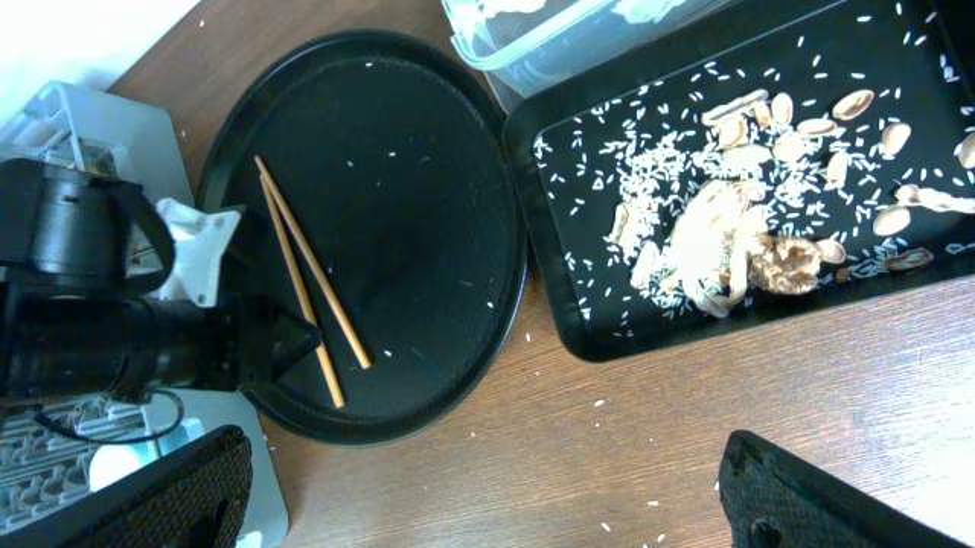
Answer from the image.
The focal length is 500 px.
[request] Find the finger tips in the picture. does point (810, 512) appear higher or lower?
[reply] Lower.
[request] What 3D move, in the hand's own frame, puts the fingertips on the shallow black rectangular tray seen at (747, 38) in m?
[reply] 0.171m to the right, then 0.078m up, then 0.285m forward.
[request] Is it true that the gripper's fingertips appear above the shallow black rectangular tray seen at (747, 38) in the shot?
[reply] No.
